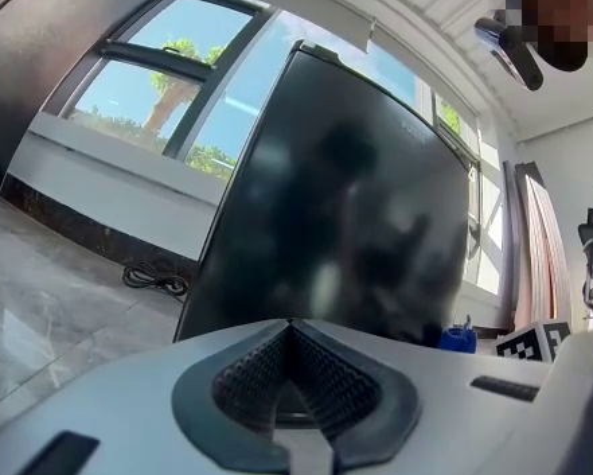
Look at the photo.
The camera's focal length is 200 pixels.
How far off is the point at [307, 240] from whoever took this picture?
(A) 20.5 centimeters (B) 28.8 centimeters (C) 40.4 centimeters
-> A
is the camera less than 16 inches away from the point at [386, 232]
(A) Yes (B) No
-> A
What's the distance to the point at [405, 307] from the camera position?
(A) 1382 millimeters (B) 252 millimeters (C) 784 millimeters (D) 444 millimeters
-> B
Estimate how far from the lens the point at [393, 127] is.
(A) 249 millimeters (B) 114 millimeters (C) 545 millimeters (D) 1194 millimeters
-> A
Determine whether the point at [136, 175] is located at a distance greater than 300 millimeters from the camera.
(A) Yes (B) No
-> A
